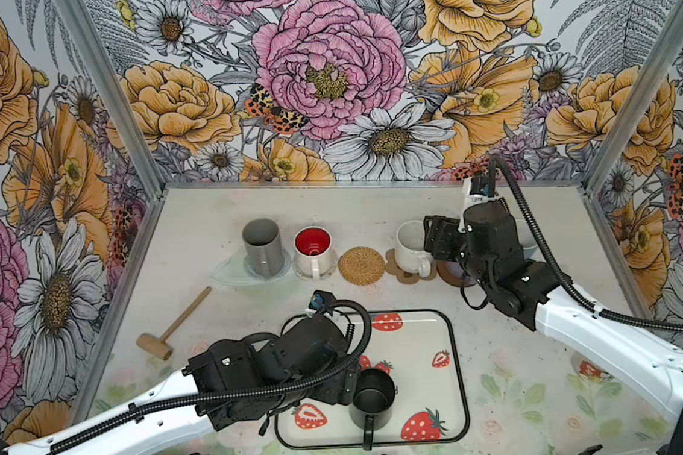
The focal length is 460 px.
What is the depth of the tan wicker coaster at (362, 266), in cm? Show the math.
Edge pixels: (346, 251), (377, 282)
Real size: about 10.8 cm
Size in the image = sqrt((377 - 346)^2 + (282 - 251)^2) = 44 px
Depth = focal length * real size / size in the image = 460 * 10.8 / 44 = 112.9 cm
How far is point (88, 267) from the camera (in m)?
0.974
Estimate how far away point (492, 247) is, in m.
0.621
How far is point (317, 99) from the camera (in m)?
1.085
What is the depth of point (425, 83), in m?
1.058
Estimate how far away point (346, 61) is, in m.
1.020
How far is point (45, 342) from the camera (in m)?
0.836
